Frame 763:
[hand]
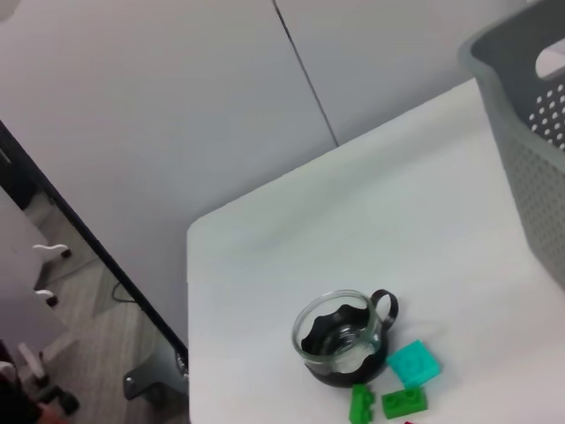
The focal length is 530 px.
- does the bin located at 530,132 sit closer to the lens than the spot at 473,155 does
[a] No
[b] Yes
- [b] Yes
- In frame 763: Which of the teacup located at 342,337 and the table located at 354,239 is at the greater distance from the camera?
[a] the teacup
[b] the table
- [b] the table
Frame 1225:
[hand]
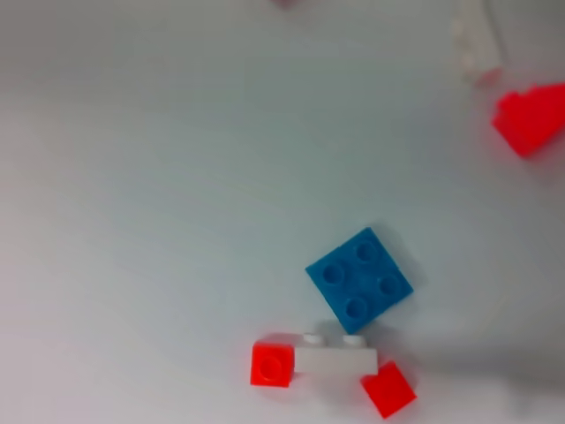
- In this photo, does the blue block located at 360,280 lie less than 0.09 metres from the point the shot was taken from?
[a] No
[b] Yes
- [a] No
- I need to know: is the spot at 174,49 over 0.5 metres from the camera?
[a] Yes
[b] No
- [b] No
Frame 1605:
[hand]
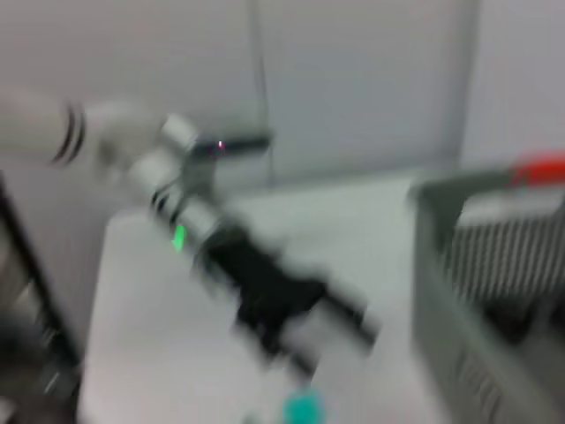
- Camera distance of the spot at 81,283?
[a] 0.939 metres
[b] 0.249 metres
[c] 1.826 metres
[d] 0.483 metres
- [a] 0.939 metres
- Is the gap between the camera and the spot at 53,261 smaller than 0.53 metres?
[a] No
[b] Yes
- [a] No
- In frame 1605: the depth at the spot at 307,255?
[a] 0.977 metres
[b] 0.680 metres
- [b] 0.680 metres
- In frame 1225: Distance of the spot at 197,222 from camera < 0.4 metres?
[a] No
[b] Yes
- [b] Yes
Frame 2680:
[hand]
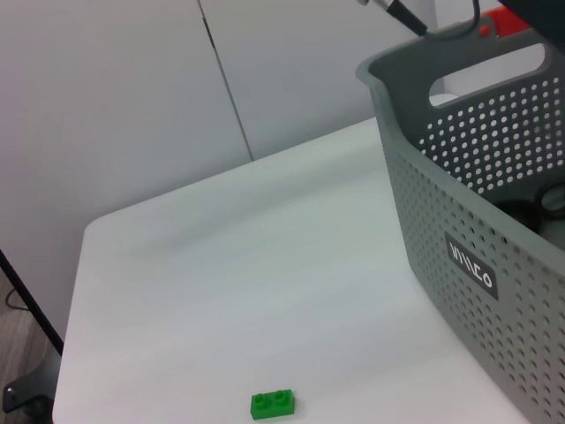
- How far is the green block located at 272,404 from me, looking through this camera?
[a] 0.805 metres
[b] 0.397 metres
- [b] 0.397 metres
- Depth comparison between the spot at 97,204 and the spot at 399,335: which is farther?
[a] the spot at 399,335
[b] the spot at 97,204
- [b] the spot at 97,204
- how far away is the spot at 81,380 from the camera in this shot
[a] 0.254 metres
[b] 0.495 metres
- [b] 0.495 metres
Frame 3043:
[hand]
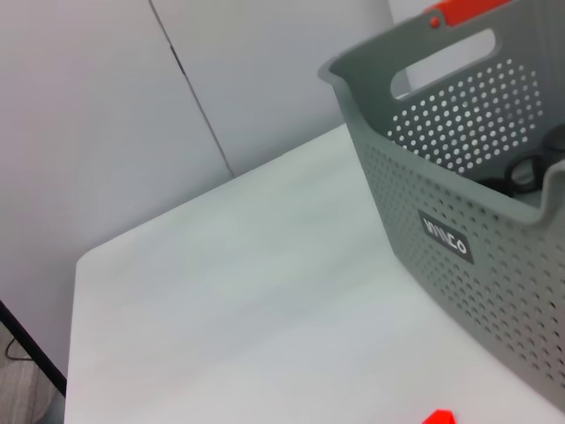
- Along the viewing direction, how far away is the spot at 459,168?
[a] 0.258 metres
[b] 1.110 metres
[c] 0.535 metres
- [c] 0.535 metres
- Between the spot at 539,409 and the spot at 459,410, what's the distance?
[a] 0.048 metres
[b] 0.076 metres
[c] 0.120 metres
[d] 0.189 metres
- [a] 0.048 metres
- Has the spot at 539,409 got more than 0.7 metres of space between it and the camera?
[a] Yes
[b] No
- [b] No
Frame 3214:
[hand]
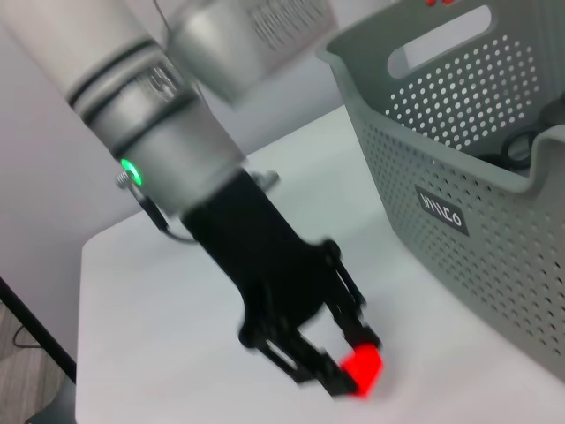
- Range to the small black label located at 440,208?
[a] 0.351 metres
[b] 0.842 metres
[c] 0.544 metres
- [a] 0.351 metres
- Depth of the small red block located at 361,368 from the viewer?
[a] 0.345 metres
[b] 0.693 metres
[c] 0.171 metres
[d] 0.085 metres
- [a] 0.345 metres
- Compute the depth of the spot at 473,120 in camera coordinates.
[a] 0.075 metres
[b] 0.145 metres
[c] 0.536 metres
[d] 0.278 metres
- [c] 0.536 metres
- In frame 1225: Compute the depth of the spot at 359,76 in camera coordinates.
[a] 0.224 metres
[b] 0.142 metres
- [a] 0.224 metres
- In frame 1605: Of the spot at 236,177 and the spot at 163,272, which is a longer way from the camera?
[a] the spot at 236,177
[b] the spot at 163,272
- [a] the spot at 236,177
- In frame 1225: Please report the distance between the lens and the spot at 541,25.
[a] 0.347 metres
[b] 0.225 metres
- [b] 0.225 metres
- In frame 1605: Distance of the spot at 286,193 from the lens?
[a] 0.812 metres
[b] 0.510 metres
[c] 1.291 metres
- [a] 0.812 metres
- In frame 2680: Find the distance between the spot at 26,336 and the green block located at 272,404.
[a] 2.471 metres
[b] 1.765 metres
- [b] 1.765 metres
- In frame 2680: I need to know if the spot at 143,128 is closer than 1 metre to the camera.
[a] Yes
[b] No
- [a] Yes
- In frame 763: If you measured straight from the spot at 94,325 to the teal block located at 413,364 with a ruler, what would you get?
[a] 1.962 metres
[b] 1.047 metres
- [a] 1.962 metres
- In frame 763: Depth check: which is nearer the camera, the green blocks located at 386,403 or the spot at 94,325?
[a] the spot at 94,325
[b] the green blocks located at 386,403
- [b] the green blocks located at 386,403
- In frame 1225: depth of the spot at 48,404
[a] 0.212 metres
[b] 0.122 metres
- [a] 0.212 metres
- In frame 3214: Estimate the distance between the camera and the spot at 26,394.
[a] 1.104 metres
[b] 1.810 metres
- [b] 1.810 metres
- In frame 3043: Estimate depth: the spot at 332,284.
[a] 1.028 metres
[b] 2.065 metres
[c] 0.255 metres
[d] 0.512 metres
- [d] 0.512 metres
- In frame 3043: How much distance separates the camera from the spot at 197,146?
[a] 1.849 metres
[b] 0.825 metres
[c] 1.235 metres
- [b] 0.825 metres
